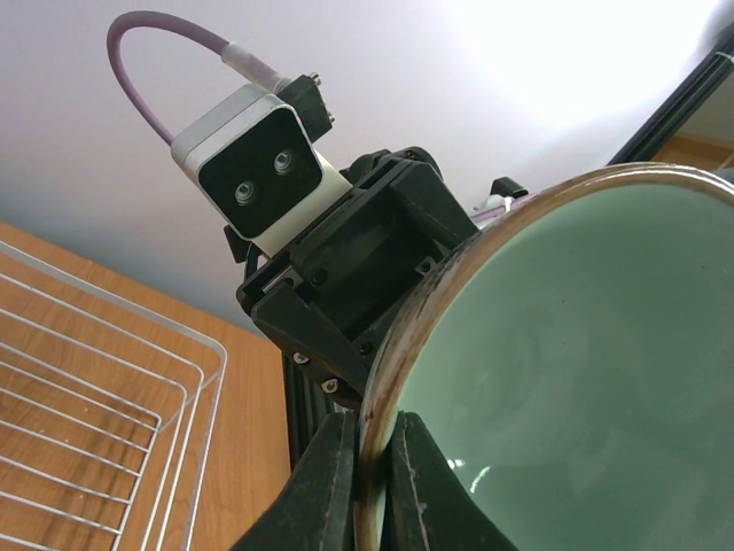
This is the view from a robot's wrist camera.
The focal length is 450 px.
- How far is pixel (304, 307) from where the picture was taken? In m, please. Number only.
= 0.170
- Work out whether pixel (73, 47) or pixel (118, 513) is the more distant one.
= pixel (73, 47)
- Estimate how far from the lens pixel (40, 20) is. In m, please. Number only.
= 0.571
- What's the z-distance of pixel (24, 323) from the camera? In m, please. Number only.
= 0.500
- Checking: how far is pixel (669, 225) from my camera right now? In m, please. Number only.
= 0.109
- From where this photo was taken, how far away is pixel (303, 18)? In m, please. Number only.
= 0.621
